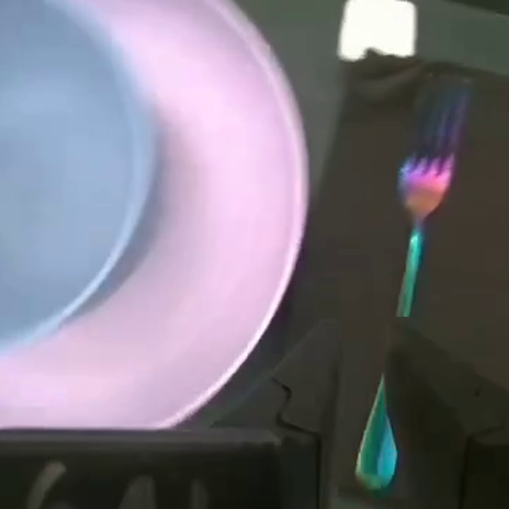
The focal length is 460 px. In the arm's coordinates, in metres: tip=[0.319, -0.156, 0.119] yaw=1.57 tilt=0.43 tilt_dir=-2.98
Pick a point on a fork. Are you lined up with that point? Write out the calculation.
Fork: pixel (407, 283)
Spot straight below the gripper: (357, 311)
Error right in the image ≈ 0.026 m
Error up in the image ≈ 0.014 m
Image right, in the arm's axes = (cos(yaw), sin(yaw)) = (cos(1.57), sin(1.57)) = (0.001, 1.000)
Image up, in the arm's axes = (-sin(yaw), cos(yaw)) = (-1.000, 0.001)
Move = error right · image right + error up · image up = 0.026 · (0.001, 1.000) + 0.014 · (-1.000, 0.001) = (-0.014, 0.026) m
New position = tip + move = (0.319, -0.156) + (-0.014, 0.026) = (0.305, -0.130) m
Length of the move = √((-0.014)² + 0.026²) = 0.030 m
Lined up (within 0.02 m)? 0.030 ≥ 0.02, so no
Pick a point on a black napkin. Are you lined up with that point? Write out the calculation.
Black napkin: pixel (484, 225)
Spot straight below the gripper: (357, 311)
Error right in the image ≈ 0.066 m
Error up in the image ≈ 0.044 m
Image right, in the arm's axes = (cos(yaw), sin(yaw)) = (cos(1.57), sin(1.57)) = (0.001, 1.000)
Image up, in the arm's axes = (-sin(yaw), cos(yaw)) = (-1.000, 0.001)
Move = error right · image right + error up · image up = 0.066 · (0.001, 1.000) + 0.044 · (-1.000, 0.001) = (-0.044, 0.066) m
New position = tip + move = (0.319, -0.156) + (-0.044, 0.066) = (0.275, -0.090) m
Length of the move = √((-0.044)² + 0.066²) = 0.079 m
Lined up (within 0.02 m)? 0.079 ≥ 0.02, so no
